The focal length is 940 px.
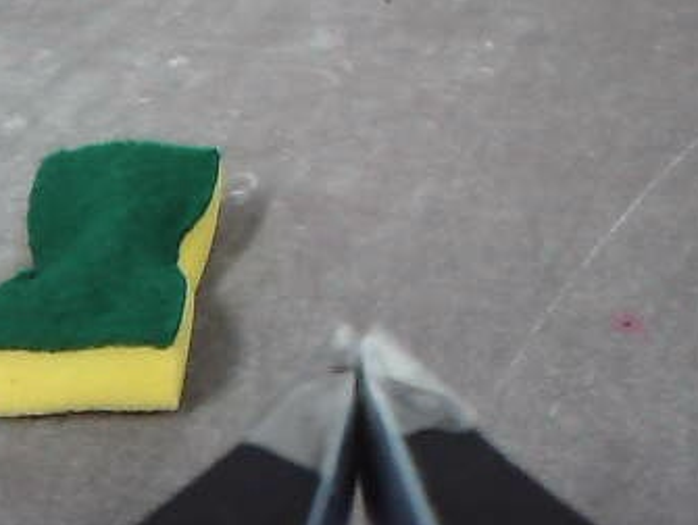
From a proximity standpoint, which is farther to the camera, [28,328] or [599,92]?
[599,92]

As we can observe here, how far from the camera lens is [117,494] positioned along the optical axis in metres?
0.267

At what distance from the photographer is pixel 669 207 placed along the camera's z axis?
1.134 feet

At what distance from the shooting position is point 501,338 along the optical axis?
30.1 cm

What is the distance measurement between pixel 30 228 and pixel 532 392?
0.173 metres

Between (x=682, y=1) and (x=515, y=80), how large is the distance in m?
0.121

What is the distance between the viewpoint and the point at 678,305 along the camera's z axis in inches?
12.06

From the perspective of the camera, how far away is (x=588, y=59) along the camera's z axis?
0.439m

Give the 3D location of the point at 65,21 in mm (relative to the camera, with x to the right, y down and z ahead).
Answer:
(-159, -135, 519)

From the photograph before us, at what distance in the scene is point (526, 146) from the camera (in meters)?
0.385

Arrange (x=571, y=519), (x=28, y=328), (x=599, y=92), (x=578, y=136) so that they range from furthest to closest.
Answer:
(x=599, y=92) > (x=578, y=136) > (x=28, y=328) > (x=571, y=519)

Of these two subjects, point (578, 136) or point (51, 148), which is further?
point (51, 148)

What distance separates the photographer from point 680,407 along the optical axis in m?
0.275

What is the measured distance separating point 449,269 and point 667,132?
0.125 m

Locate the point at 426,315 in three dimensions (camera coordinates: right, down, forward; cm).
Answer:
(2.5, 1.7, 31.2)

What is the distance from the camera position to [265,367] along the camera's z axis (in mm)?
300

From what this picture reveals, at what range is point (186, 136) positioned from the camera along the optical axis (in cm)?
41.3

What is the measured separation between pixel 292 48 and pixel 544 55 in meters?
0.127

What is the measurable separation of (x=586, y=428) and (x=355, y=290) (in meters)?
0.092

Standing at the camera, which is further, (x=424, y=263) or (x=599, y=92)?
(x=599, y=92)

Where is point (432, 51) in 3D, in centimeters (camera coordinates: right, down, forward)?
(4.1, -10.5, 45.7)

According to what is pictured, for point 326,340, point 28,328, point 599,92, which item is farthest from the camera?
point 599,92

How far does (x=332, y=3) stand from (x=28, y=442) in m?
0.313
